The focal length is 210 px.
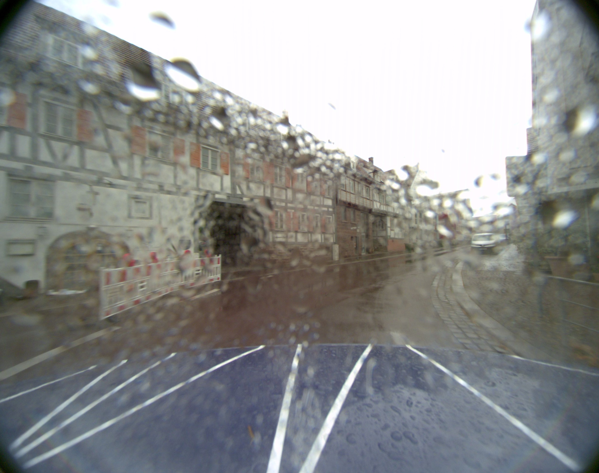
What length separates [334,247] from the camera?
15919 mm

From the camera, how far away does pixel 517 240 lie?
31.1ft

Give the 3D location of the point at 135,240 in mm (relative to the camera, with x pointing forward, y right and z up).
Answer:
(8137, -6409, -63)

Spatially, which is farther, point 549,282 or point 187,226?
point 187,226

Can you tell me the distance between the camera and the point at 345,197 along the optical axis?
17668mm

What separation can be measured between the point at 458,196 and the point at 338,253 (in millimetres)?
56623

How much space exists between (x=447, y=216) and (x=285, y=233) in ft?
170

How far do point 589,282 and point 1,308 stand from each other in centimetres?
1621

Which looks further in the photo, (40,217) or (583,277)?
(40,217)

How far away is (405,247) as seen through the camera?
89.6ft

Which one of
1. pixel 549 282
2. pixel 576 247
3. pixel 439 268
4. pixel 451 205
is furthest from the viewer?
pixel 451 205

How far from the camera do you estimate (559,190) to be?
639 centimetres

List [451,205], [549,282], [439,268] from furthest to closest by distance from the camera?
[451,205] > [439,268] > [549,282]

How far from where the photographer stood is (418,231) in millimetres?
34854

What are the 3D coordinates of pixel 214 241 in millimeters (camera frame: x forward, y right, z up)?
(18210, -7502, -180)

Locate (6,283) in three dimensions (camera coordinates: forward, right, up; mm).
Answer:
(6154, -8606, -1316)

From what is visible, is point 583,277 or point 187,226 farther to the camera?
point 187,226

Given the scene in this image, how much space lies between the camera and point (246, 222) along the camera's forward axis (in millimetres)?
13715

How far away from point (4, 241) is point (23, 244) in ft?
1.15

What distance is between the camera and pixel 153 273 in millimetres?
5479

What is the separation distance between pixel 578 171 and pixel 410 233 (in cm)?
2337

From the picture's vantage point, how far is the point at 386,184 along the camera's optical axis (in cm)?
2363

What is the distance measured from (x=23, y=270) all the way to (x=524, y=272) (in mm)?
16692
